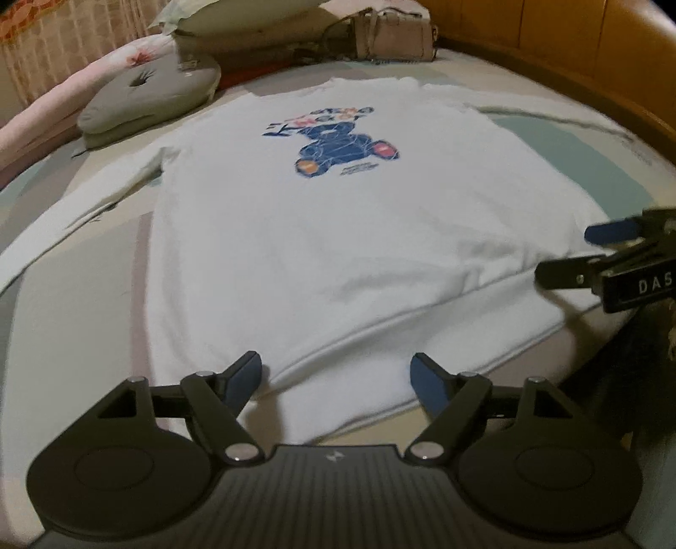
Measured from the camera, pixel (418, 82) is 45.0 cm away.
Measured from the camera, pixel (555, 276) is 15.4 cm away.
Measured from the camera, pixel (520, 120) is 35.7 cm away.
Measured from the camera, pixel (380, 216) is 22.5 cm away.
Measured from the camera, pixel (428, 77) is 51.1 cm away.
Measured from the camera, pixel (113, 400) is 6.9 cm away.
